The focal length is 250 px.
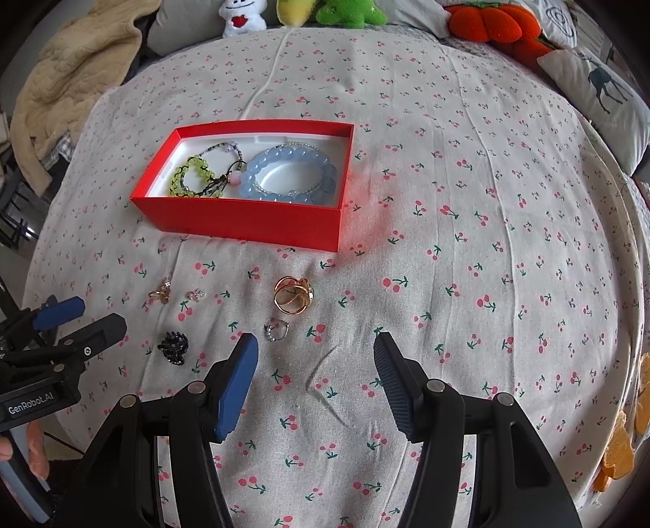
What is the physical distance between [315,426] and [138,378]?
0.504ft

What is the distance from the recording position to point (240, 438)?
14.1 centimetres

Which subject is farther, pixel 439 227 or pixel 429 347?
pixel 439 227

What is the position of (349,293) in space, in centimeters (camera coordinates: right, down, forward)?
(2.3, 1.4, 18.3)

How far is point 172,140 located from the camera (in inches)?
7.67

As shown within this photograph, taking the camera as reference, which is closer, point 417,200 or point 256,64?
point 417,200

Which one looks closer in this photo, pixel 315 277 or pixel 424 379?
pixel 424 379

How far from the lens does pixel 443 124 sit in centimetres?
24.0

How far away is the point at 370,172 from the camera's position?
0.732 ft

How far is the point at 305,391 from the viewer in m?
0.152

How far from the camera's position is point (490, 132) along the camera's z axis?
23.7 cm

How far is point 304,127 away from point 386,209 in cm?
10.1

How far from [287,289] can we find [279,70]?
0.356 meters

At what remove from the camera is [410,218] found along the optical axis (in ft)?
0.647

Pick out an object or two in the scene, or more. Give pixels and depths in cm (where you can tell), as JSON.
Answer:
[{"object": "beige blanket", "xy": [69, 76]}, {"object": "pale blue bead bracelet", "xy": [289, 174]}, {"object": "small silver ring", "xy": [277, 328]}, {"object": "red box", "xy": [243, 217], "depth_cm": 17.0}, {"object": "green bead bracelet", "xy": [191, 177]}, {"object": "deer-print pillow", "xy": [601, 93]}]

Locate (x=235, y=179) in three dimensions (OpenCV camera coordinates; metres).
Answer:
(-0.065, -0.075, 0.180)

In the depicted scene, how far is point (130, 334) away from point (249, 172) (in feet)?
0.590

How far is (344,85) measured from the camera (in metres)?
0.271
